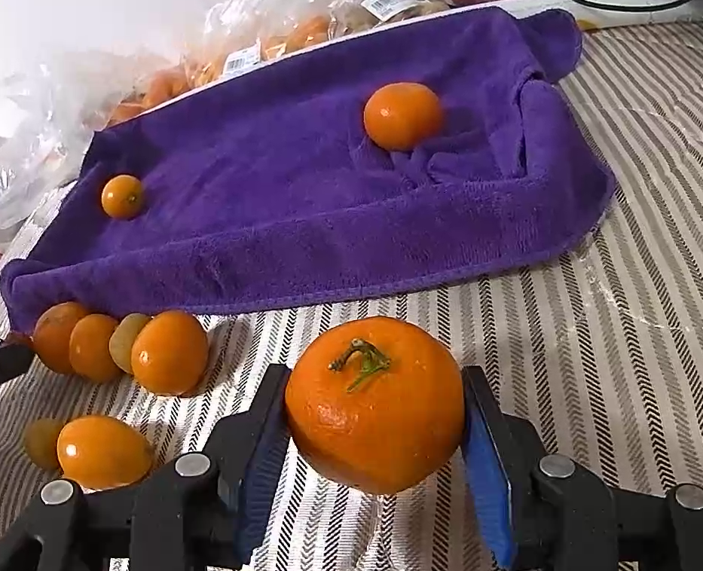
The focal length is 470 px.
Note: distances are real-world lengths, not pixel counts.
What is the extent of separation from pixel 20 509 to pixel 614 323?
0.893 ft

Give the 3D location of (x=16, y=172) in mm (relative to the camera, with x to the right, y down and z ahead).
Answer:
(-321, -102, 348)

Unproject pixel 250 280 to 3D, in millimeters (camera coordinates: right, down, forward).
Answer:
(-41, -2, 187)

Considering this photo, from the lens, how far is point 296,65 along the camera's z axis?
0.321m

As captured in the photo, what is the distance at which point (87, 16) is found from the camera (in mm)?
459

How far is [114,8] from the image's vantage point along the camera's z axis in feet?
1.486

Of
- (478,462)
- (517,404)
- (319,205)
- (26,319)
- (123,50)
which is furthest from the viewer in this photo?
(123,50)

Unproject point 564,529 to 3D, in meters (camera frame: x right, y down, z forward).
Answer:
(0.032, 0.038, 0.058)

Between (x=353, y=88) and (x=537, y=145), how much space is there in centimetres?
18.6

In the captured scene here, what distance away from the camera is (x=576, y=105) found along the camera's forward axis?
217mm

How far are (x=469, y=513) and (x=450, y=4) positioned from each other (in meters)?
0.400

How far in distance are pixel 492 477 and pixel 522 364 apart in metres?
0.066

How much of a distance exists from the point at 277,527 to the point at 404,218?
0.109 meters

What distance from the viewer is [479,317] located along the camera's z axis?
0.513ft

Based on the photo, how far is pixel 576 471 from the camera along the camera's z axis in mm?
71

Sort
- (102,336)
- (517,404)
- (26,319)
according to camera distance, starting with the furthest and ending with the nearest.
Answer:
1. (26,319)
2. (102,336)
3. (517,404)

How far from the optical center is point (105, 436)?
5.94 inches

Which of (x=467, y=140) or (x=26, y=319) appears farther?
(x=26, y=319)

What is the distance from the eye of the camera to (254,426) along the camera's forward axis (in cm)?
8.8

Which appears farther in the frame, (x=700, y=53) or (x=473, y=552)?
(x=700, y=53)

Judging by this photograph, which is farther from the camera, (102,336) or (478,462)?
(102,336)

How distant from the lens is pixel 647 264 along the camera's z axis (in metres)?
0.140

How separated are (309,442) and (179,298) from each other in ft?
0.434
